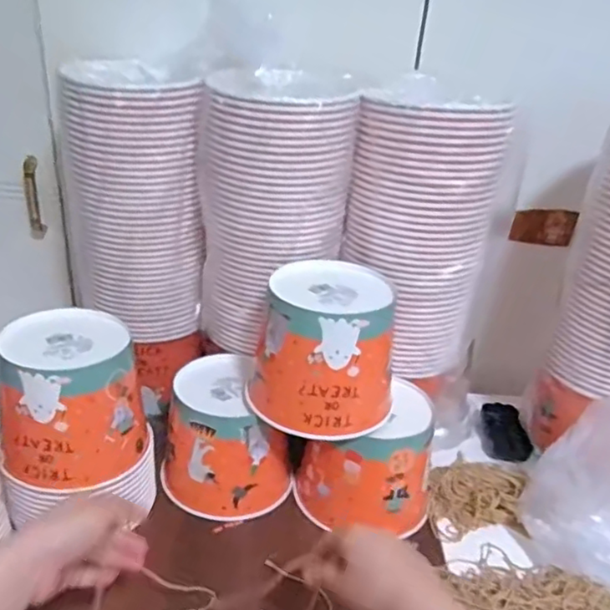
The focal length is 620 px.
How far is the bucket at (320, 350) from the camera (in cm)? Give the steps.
Edges: (319, 259), (319, 440)
Actual size: about 19.0 cm
Size in the image = 440 - 259 = 181 px
Distance from the camera = focal length * actual size / size in the image = 620 * 19.0 / 181 = 65.1 cm
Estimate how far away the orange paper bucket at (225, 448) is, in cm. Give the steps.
Edges: (225, 353), (225, 522)
Actual size: about 20.0 cm
Size in the image = 522 - 353 = 169 px
Distance from the camera = focal length * actual size / size in the image = 620 * 20.0 / 169 = 73.4 cm
